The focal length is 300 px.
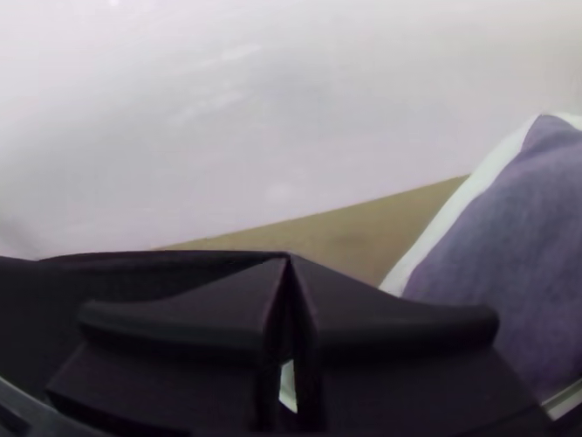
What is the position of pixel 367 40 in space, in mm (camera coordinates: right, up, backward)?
(85, 191, -277)

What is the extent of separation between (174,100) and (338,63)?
0.19m

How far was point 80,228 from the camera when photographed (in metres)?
0.42

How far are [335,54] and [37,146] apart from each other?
0.43 meters

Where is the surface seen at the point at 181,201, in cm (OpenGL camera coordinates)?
(-16.2, 2.3, -42.2)

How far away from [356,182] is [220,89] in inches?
8.88

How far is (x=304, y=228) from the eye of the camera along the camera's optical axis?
28.6 centimetres

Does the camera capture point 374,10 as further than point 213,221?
No

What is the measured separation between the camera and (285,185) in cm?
41.4

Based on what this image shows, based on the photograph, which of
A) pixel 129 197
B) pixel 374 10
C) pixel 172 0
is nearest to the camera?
pixel 172 0

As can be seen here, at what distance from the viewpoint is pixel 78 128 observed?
0.31m

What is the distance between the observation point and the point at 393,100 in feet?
1.11

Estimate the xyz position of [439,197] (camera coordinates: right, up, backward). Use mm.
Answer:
(148, 17, -273)

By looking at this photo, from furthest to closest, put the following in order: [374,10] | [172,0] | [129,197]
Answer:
[129,197], [374,10], [172,0]

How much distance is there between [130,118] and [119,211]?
171 mm

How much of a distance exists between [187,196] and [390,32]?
0.34 m

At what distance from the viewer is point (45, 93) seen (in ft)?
0.85

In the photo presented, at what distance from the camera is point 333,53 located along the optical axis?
28.7 centimetres

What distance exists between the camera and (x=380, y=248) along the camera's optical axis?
256 mm

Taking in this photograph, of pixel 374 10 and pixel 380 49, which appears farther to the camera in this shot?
pixel 380 49

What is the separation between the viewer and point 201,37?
0.842ft

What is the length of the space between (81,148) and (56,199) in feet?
0.46

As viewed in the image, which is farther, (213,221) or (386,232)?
(213,221)
